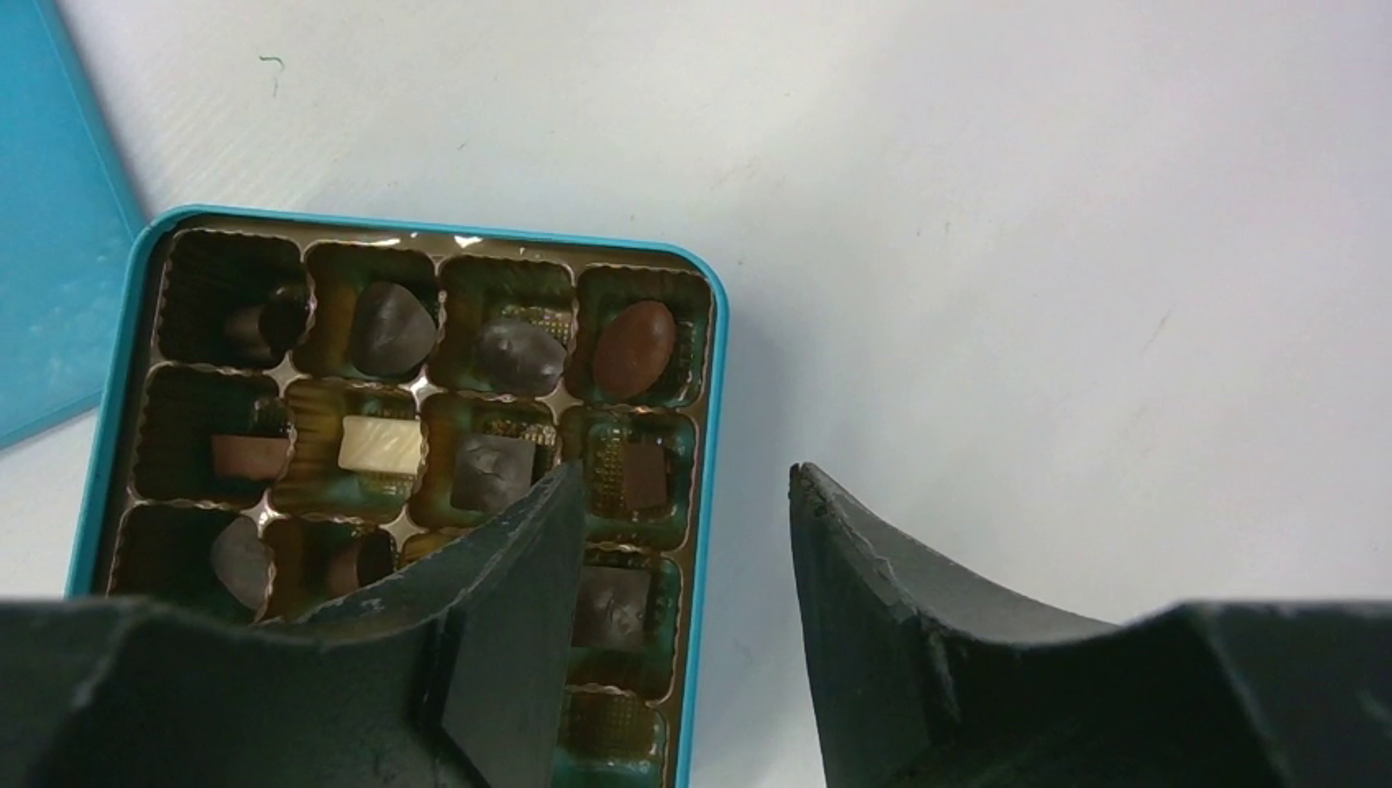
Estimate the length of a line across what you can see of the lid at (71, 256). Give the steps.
True size ≈ 14.8 cm
Edges: (71, 45), (71, 416)
Size in the image = 416 - 45 = 371 px
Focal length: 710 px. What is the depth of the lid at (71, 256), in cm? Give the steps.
Distance = focal length × true size / size in the image = 710 × 14.8 / 371 = 28.3 cm
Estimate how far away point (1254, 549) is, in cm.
25.7
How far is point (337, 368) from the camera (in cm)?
23.6
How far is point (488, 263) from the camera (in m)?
0.22
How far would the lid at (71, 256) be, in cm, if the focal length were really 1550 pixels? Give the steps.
Distance = focal length × true size / size in the image = 1550 × 14.8 / 371 = 61.8 cm
